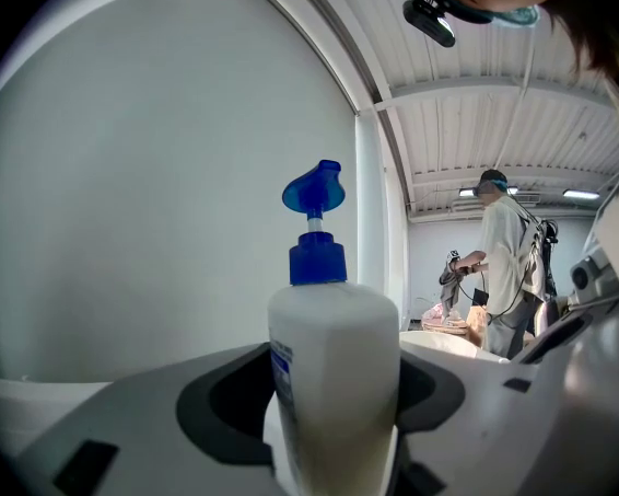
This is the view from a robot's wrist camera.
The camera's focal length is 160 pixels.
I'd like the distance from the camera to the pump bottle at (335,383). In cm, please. approx. 6 cm
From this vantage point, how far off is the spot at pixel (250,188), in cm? approx. 42 cm
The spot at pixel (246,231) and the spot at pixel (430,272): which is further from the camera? the spot at pixel (430,272)
